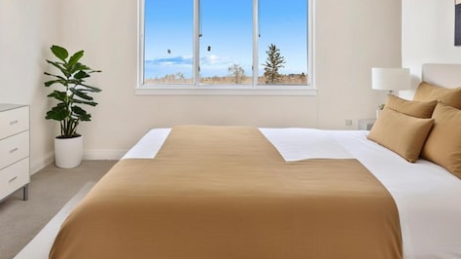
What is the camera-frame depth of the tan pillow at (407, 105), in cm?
237.2
